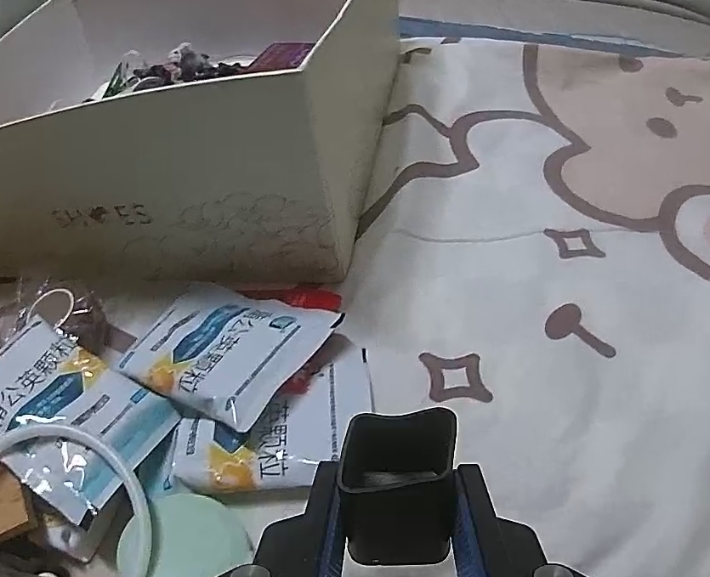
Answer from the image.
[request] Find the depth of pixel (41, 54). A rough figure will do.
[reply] 0.37m.
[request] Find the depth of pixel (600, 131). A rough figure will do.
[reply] 0.34m.
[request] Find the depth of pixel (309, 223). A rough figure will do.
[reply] 0.23m.
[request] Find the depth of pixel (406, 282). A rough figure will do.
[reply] 0.25m.
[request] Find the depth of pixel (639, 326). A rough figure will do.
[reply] 0.22m.
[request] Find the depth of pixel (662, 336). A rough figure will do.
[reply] 0.21m.
